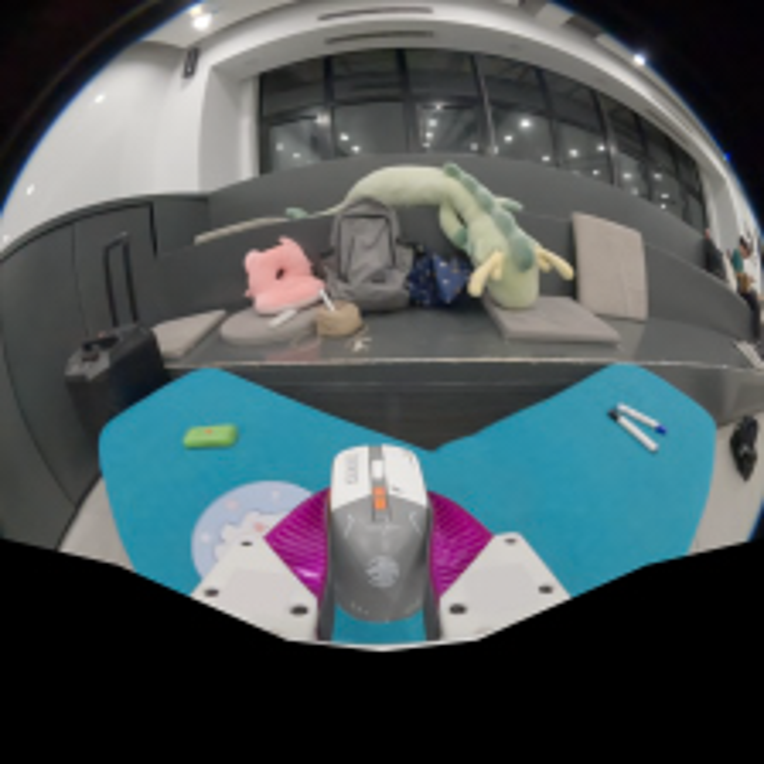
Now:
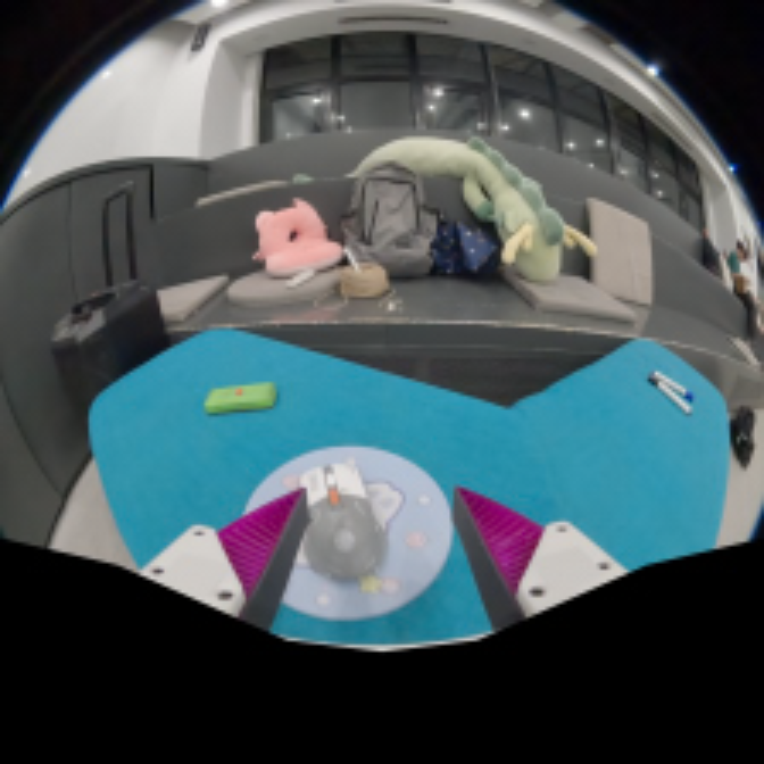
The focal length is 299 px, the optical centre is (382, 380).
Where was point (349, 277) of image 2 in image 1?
[324, 317]
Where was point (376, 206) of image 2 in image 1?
[352, 243]
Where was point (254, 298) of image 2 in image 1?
[241, 337]
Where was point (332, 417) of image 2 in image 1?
[274, 456]
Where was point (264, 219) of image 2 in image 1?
[252, 259]
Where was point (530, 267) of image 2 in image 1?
[504, 295]
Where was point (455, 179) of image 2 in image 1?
[431, 207]
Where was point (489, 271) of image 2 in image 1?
[465, 300]
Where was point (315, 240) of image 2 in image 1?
[300, 277]
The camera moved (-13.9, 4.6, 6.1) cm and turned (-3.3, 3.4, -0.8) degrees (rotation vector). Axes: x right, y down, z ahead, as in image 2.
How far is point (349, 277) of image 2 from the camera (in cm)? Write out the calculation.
Match in image 1: (324, 317)
Lens distortion: small
Corrected for the turn = (324, 317) rotated by (3.3, -3.4, 0.8) degrees = (305, 297)
Parallax in x = 305 - 349 = -44 px
Pixels from centre = 305 - 382 = -77 px
Depth = (focal length * move right - pixels from centre * move ahead) / parallax = (299 * (-13.9) - (-77) * 6.1) / (-44) = (-4156.1 - (-469.7)) / (-44) = -3686.4 / (-44) = 83.8 cm
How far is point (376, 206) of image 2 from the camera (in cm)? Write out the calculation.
Match in image 1: (352, 243)
Lens distortion: too large to triangulate
Depth by eye ≈ 91.4 cm
